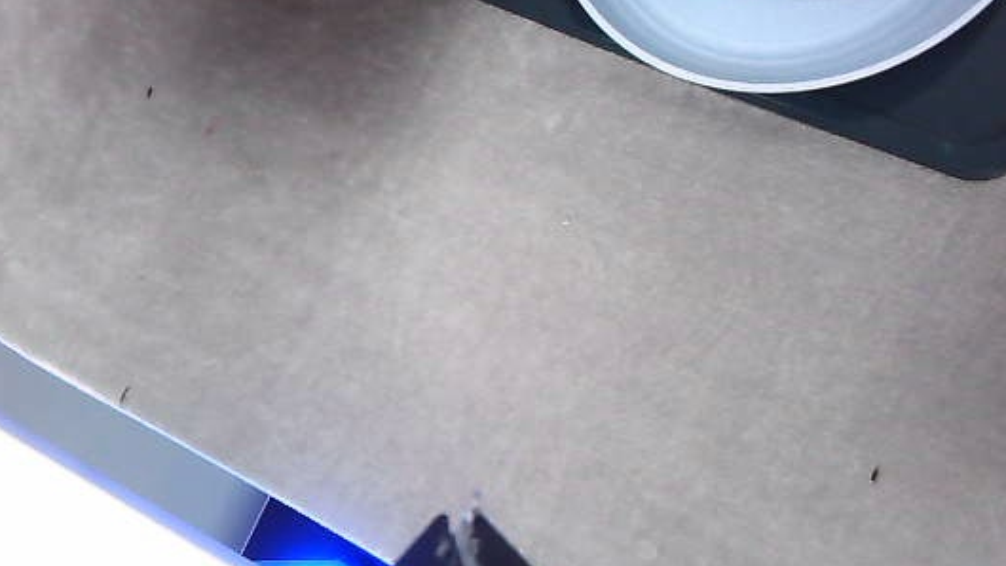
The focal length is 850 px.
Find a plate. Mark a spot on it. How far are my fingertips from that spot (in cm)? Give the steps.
Where the fingertips would meet: at (458, 536), depth ≈ 13.4 cm
Plate: at (720, 33), depth ≈ 36.6 cm
Ahead = object depth - fingertip depth = 36.6 - 13.4 = 23.2 cm
Right of the fingertips ≈ 11.1 cm
Down from the fingertips ≈ -17.0 cm
Distance = √(ahead² + right² + down²) = √(23.2² + 11.1² + (-17.0)²) = 30.8 cm
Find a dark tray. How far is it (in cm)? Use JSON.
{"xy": [965, 109], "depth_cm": 34.0}
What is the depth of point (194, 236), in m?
0.428
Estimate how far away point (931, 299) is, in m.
0.338
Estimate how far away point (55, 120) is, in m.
0.457
